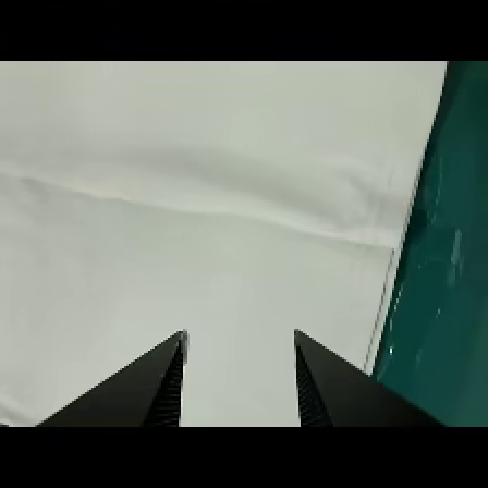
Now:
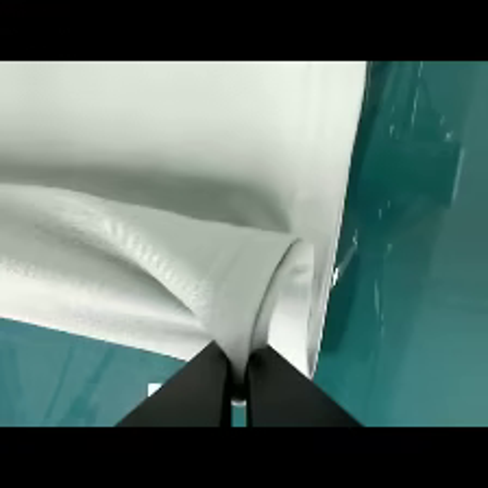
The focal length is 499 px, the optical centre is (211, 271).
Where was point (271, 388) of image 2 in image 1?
on the gripper
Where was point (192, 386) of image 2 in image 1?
on the gripper
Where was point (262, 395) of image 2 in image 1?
on the gripper
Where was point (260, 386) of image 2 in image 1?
on the gripper
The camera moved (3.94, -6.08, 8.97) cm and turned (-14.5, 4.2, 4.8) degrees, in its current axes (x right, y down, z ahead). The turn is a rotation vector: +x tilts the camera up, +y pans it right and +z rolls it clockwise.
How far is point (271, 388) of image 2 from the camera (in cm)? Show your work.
In image 1: it moves with the camera, so can't triangulate
Depth: about 12.4 cm
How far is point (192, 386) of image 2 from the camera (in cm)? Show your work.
In image 1: it moves with the camera, so can't triangulate
Depth: about 12.2 cm
